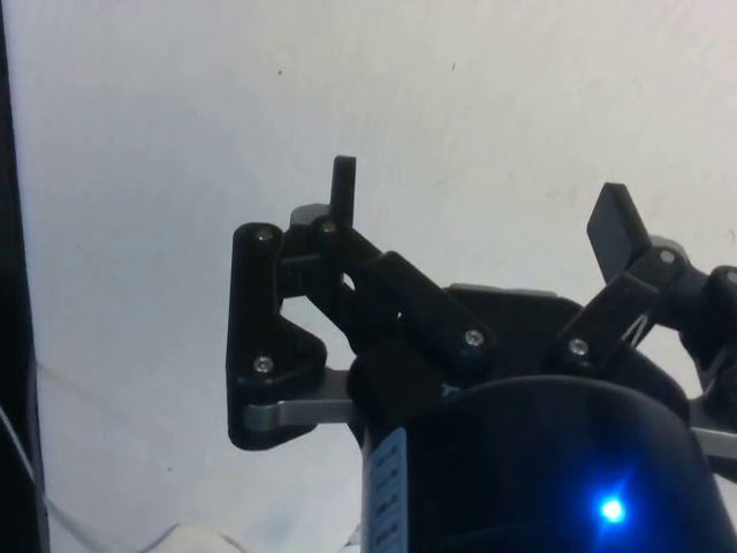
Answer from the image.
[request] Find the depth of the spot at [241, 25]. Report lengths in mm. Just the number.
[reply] 455
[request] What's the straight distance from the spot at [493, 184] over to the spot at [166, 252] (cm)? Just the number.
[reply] 25.8
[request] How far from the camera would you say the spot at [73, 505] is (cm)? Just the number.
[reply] 71.9
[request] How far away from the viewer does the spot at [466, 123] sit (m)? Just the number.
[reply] 0.489
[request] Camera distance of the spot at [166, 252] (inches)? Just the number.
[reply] 21.7
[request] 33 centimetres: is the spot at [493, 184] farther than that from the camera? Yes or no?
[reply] yes
